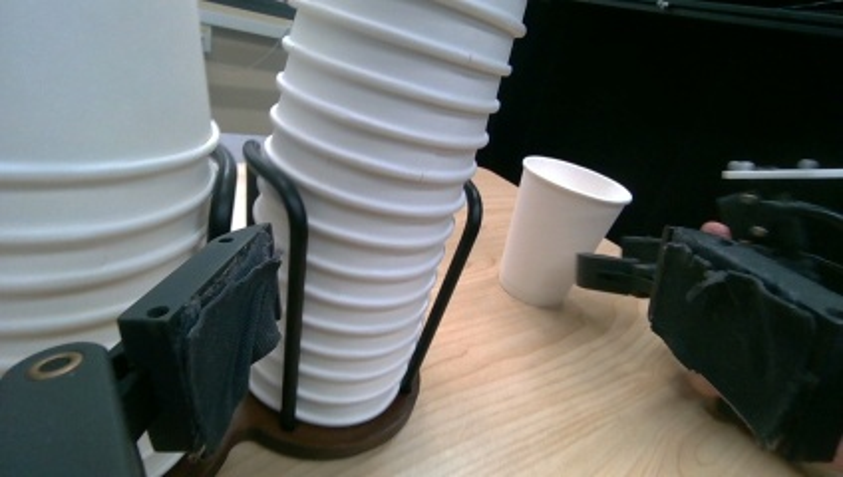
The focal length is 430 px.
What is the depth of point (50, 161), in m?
0.10
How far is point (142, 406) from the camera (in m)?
0.07
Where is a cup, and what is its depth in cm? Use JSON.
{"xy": [571, 201], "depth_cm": 31.7}
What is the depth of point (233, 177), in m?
0.14
